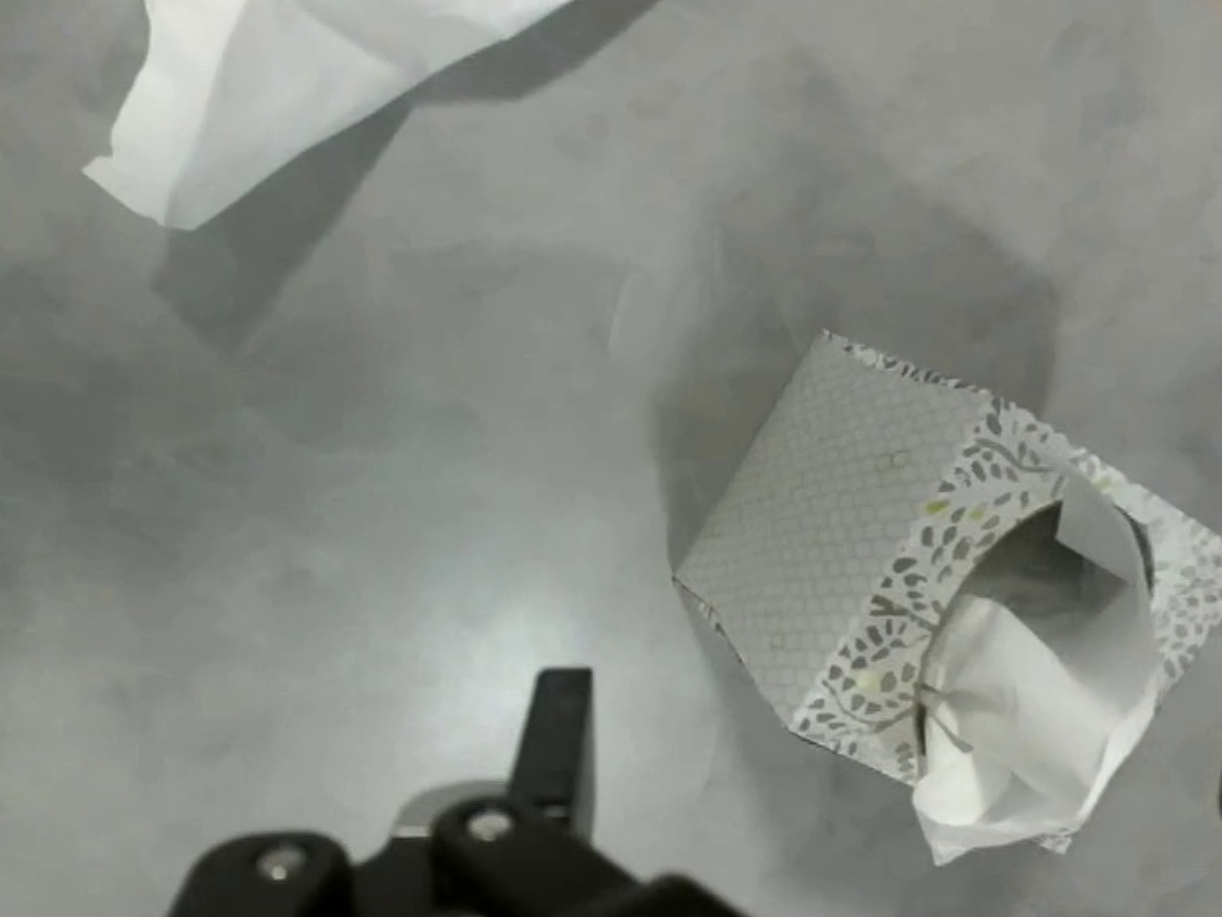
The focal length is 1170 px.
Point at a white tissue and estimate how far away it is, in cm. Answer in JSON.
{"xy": [1039, 668], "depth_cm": 30.3}
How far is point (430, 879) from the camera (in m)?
0.112
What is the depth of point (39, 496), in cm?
37.9
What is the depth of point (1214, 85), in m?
0.443
